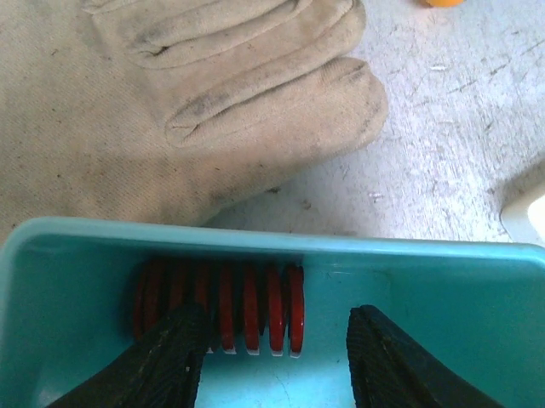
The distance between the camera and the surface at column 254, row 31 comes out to 12.6 centimetres.
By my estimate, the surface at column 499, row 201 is 13.9 centimetres from the camera.
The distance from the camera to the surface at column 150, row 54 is 12.1 centimetres.
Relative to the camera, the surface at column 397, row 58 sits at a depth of 14.7 centimetres.
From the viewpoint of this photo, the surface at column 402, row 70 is 14.6 centimetres away.
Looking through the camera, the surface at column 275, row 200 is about 13.5 centimetres away.
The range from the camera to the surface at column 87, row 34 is 12.2 centimetres.
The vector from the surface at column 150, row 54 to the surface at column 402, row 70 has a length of 10.5 centimetres.
